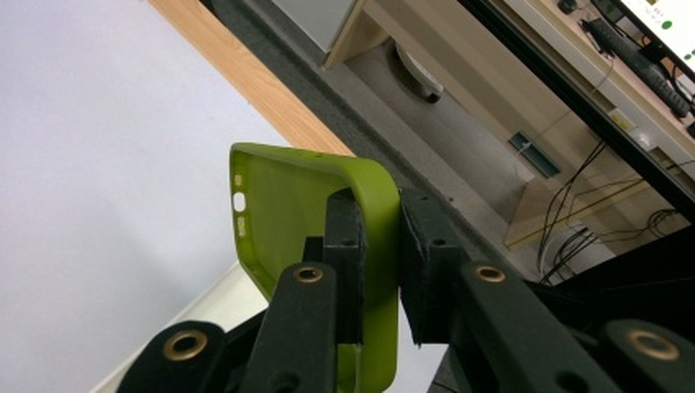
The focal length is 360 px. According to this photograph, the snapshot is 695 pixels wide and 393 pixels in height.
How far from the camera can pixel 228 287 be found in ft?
1.127

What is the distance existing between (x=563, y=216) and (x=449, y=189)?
0.461 meters

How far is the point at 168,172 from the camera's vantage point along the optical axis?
1.235 ft

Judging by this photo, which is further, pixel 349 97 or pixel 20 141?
pixel 349 97

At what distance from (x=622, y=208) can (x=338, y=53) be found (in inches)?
50.81

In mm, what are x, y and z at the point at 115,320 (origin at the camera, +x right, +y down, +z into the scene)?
(-190, 102, 290)

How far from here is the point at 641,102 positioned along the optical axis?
108.4 cm

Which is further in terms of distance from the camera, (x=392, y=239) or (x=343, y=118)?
(x=343, y=118)

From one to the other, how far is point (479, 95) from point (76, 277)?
4.470 ft

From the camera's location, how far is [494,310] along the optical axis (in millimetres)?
58

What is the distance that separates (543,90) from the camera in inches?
48.08

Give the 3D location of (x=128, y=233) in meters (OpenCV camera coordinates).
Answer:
(-0.202, 0.035, 0.328)

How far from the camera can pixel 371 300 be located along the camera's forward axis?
3.64 inches

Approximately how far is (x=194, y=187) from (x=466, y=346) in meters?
0.368

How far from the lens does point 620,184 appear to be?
1221 mm

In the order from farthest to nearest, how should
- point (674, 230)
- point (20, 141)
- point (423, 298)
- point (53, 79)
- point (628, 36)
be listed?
1. point (628, 36)
2. point (674, 230)
3. point (53, 79)
4. point (20, 141)
5. point (423, 298)

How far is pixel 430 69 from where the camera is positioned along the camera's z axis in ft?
4.626
